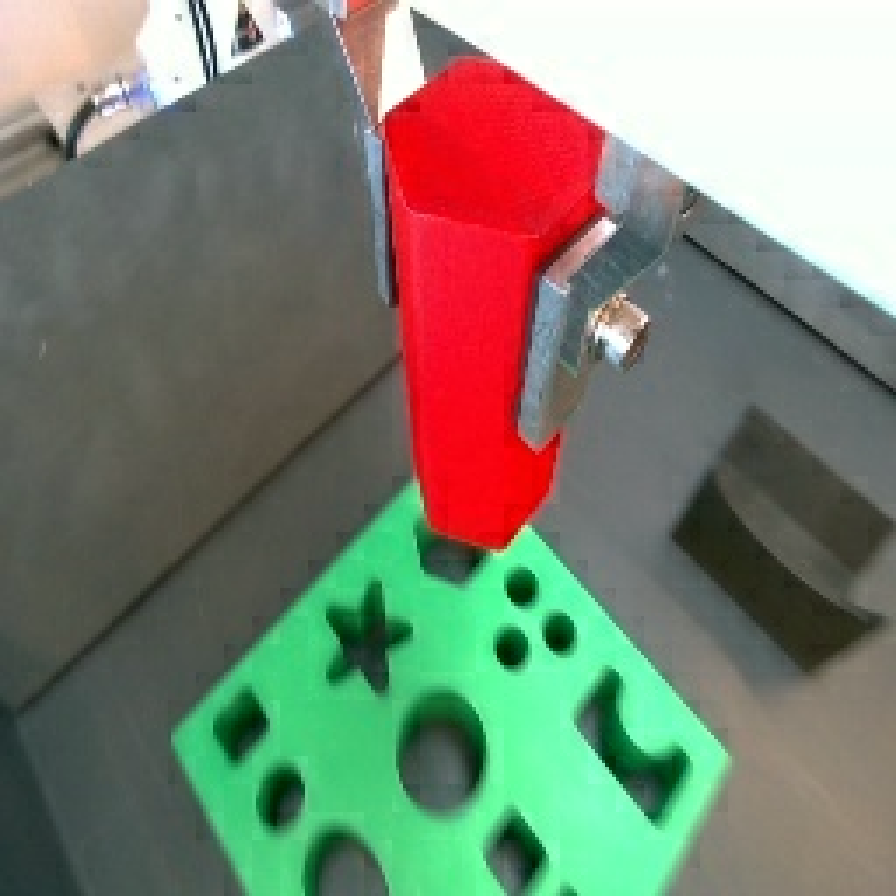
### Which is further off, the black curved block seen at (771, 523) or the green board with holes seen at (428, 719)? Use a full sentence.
Looking at the black curved block seen at (771, 523) and the green board with holes seen at (428, 719), the one further back is the black curved block.

